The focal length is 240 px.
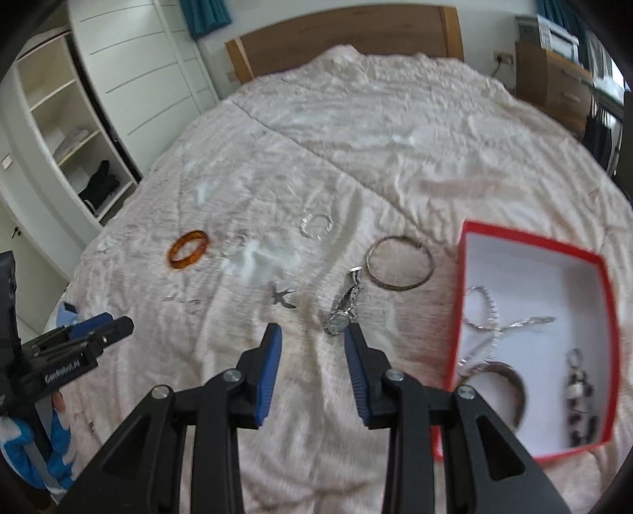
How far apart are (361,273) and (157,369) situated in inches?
10.38

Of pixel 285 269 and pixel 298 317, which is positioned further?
pixel 285 269

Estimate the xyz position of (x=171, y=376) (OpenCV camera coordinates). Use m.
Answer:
(-0.161, 0.125, 0.221)

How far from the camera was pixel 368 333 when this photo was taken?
7.81 inches

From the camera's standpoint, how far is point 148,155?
1.00 metres

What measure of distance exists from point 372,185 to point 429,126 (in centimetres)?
27.5

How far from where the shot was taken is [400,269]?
0.23 meters

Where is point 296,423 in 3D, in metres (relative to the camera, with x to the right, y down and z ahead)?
(-0.013, 0.126, 0.165)

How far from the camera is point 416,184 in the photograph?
293 mm

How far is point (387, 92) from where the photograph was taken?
621mm

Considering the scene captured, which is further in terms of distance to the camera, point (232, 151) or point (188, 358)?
point (232, 151)

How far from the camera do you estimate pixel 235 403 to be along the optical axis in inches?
2.59

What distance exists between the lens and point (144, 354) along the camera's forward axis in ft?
0.80

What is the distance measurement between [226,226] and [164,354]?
0.20 m

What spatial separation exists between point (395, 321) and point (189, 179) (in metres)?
0.58

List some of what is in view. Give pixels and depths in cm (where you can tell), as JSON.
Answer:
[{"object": "red box", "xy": [530, 245]}, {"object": "silver bangle", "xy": [400, 262]}, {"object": "watch", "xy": [343, 312], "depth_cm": 21.5}]

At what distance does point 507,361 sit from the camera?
0.15 metres

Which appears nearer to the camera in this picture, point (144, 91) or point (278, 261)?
point (278, 261)
